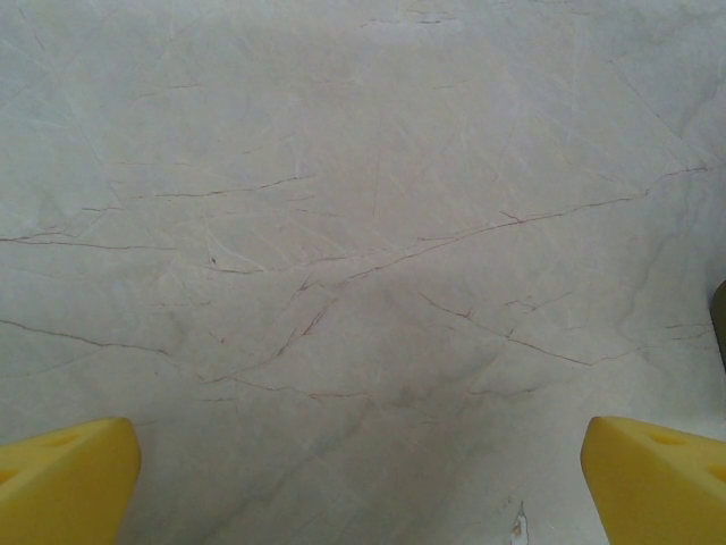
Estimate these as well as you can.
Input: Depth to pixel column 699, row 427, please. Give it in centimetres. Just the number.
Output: 14.6
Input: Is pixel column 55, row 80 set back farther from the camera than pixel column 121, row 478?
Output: Yes.
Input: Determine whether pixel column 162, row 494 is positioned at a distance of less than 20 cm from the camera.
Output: Yes.
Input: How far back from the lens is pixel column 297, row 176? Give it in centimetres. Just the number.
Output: 13.1
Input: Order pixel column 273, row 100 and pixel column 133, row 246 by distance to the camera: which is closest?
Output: pixel column 133, row 246
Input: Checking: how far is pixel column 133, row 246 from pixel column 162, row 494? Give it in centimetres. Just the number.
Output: 6.0
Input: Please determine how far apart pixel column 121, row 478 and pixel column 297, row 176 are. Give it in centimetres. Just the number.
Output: 8.7
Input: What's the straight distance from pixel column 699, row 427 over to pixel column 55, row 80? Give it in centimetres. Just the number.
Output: 22.3
